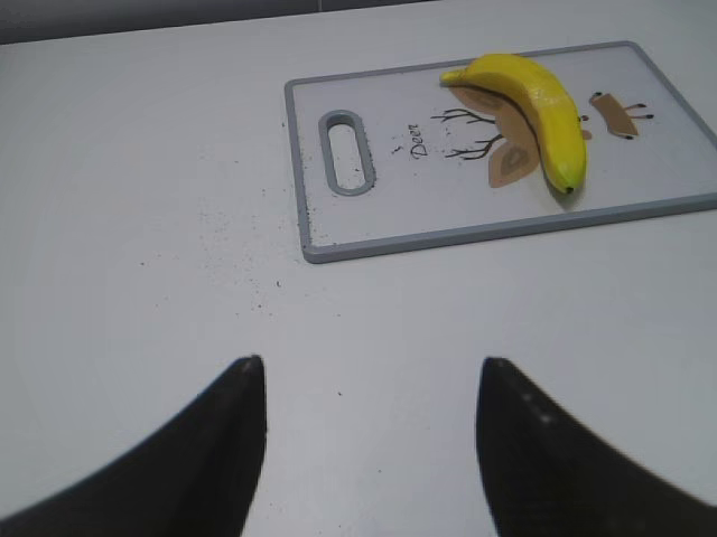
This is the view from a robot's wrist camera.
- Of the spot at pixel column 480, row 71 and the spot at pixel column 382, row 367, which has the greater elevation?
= spot at pixel column 480, row 71
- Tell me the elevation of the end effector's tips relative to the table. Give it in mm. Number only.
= 218
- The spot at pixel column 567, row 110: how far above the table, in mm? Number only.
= 36
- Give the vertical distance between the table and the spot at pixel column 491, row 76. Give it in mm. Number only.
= 28
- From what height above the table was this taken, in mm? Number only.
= 333
